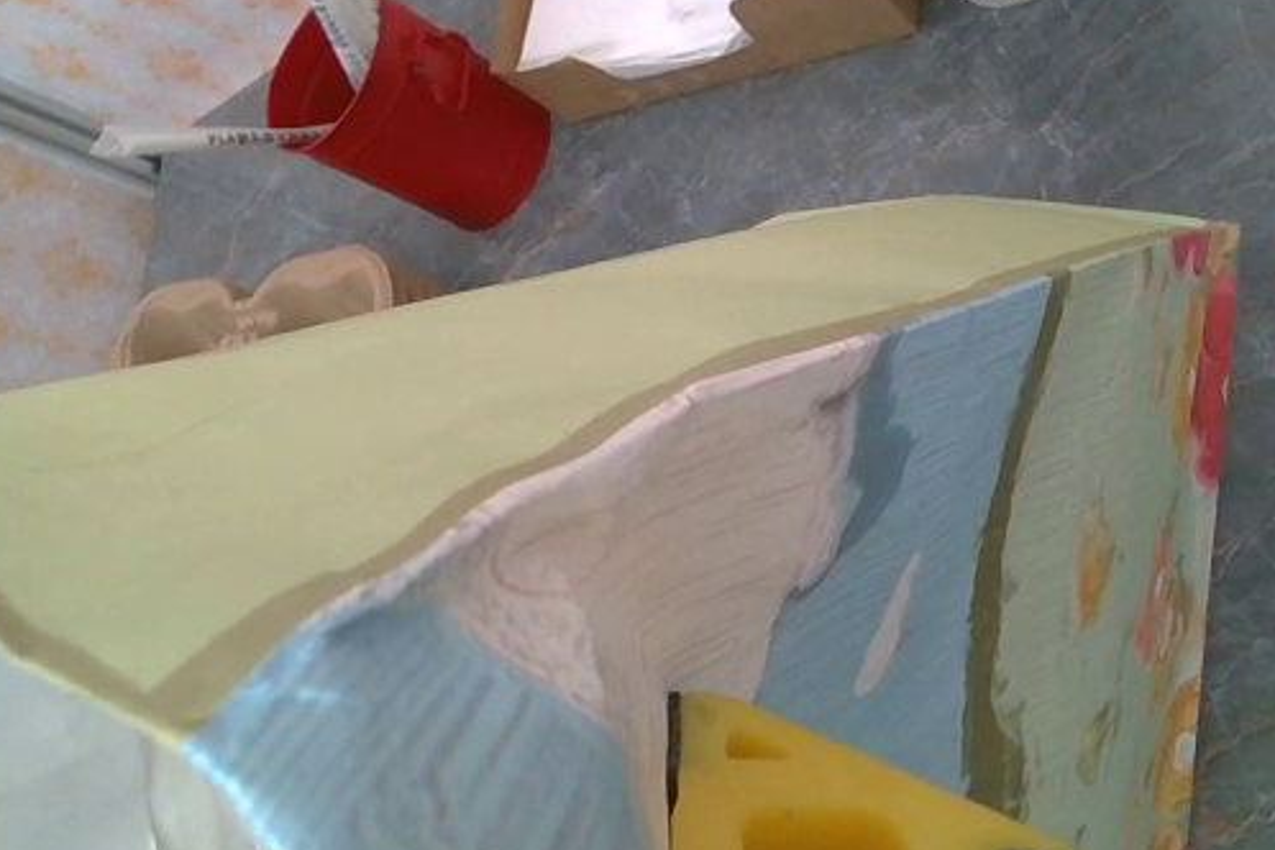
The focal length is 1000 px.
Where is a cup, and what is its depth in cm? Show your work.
Location: (433, 131)
Edges: (285, 50), (541, 162)
Size in pixels = √((541 − 285)² + (162 − 50)²) = 279 px
True size ≈ 14.5 cm
Depth = focal length × true size / size in pixels = 1000 × 14.5 / 279 = 52.0 cm
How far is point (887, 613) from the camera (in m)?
0.12
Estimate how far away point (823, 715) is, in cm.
11.5
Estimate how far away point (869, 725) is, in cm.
12.4
